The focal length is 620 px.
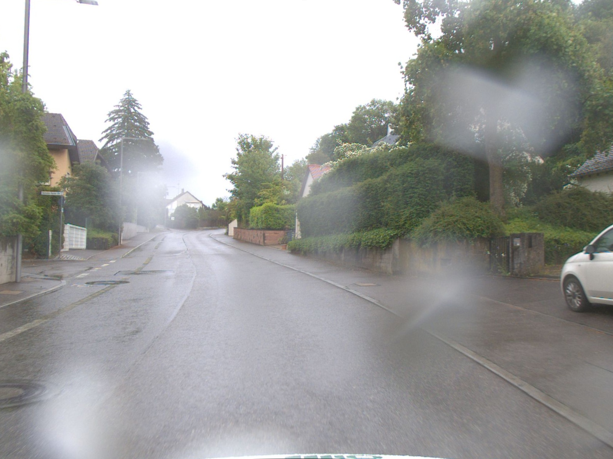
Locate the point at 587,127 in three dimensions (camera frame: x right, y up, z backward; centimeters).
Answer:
(1007, 350, -2226)

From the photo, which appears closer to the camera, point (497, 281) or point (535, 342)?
point (535, 342)

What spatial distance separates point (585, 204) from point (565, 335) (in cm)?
1343

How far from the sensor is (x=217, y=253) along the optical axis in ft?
123

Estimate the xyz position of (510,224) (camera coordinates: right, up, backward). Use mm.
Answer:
(6344, 147, -19327)

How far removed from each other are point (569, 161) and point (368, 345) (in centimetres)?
3807

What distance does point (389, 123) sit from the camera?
35.3m

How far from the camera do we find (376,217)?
2408cm

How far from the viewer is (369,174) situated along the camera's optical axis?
92.7 ft

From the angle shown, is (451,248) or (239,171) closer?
(451,248)

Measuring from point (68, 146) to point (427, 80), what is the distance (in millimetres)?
48103

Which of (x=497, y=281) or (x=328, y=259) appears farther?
(x=328, y=259)

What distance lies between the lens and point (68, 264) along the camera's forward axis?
1092 inches

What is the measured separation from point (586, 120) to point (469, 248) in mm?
8137

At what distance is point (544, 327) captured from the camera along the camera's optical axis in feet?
28.7

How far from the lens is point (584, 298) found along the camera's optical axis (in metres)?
10.4

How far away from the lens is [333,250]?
29.1 meters

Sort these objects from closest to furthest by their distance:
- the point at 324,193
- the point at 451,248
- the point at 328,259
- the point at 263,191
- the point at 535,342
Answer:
1. the point at 535,342
2. the point at 451,248
3. the point at 328,259
4. the point at 324,193
5. the point at 263,191

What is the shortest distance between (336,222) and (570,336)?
22189 mm

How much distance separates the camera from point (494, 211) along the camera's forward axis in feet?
61.9

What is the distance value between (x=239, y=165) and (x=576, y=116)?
48.0 metres

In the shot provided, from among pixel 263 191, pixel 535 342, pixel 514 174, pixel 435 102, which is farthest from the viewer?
pixel 263 191

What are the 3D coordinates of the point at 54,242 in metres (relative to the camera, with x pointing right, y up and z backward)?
(-12.21, -0.58, -29.88)
